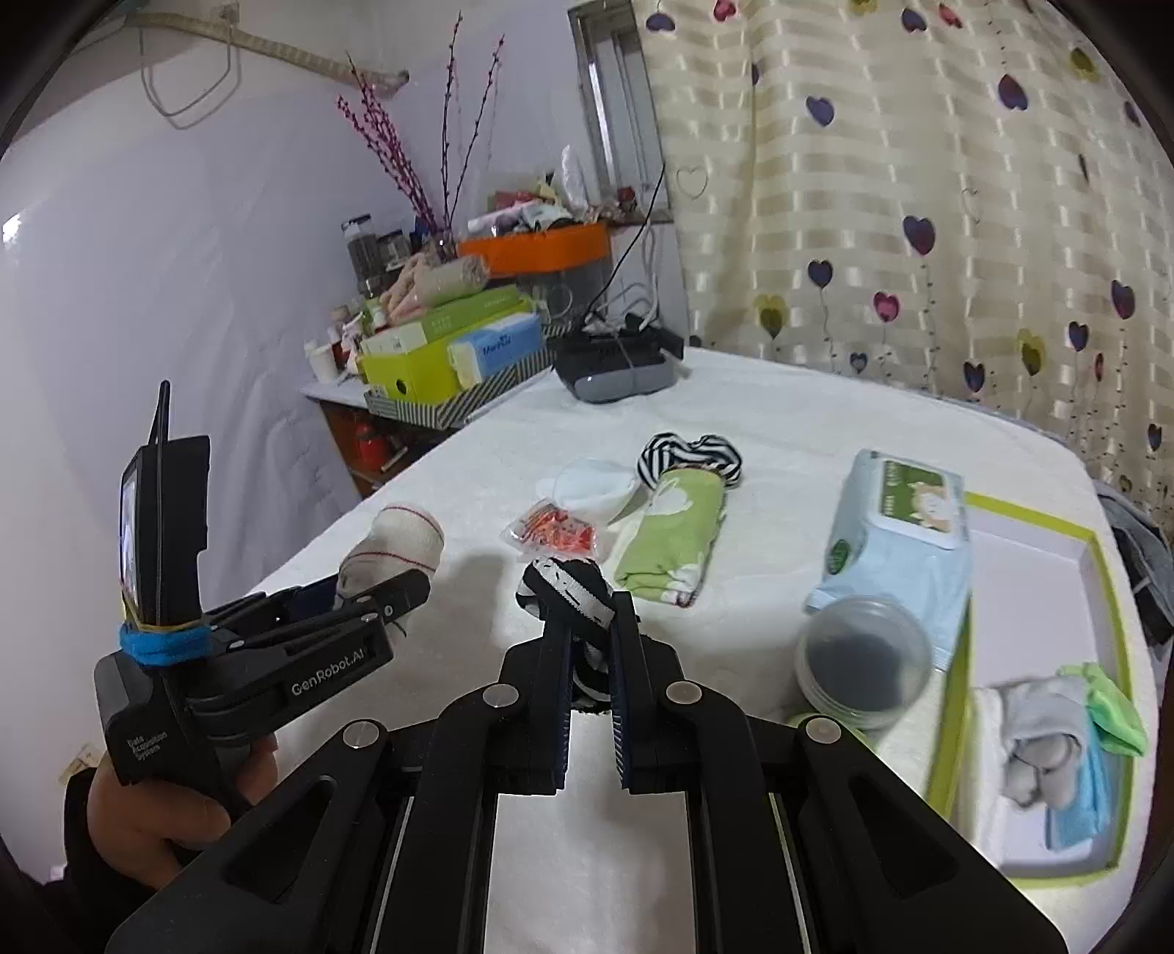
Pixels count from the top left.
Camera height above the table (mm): 233
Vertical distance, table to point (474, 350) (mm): 68
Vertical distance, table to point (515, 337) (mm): 60
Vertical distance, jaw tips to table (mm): 128
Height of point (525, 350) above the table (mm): 33
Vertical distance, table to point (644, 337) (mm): 59
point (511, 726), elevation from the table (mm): 158
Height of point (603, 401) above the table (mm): 0
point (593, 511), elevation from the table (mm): 26
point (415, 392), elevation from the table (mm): 31
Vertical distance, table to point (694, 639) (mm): 0
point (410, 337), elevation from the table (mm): 109
